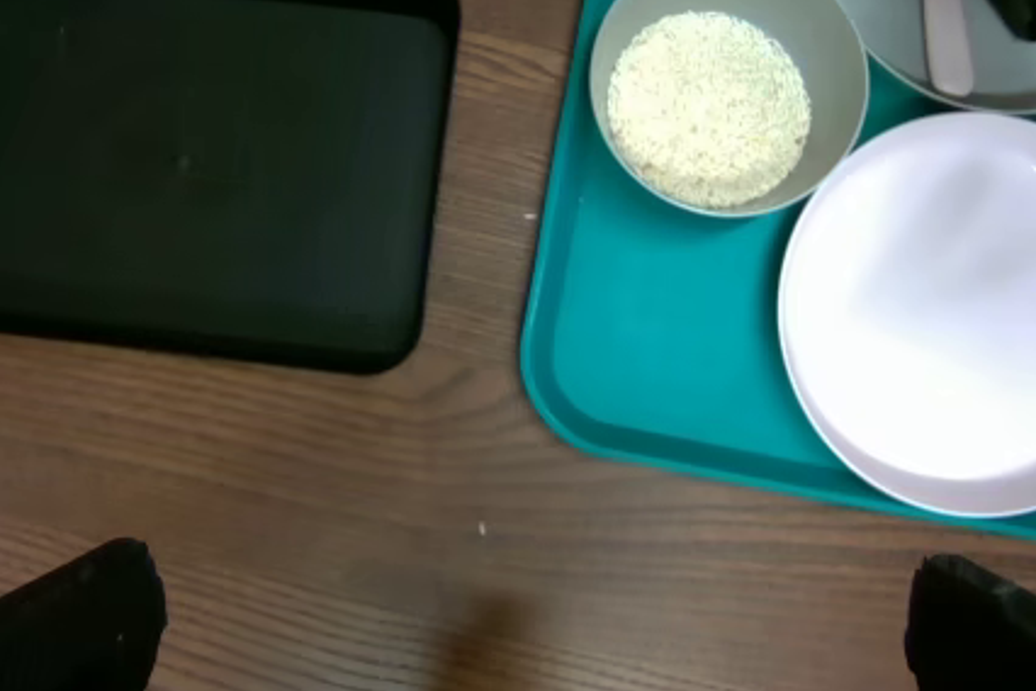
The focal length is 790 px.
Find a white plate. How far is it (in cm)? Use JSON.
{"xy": [959, 402], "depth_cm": 37.6}
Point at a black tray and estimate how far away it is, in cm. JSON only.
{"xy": [142, 108], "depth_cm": 38.7}
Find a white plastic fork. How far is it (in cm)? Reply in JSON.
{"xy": [949, 49], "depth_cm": 38.5}
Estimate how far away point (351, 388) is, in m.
0.381
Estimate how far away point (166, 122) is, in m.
0.387
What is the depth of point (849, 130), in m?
0.350
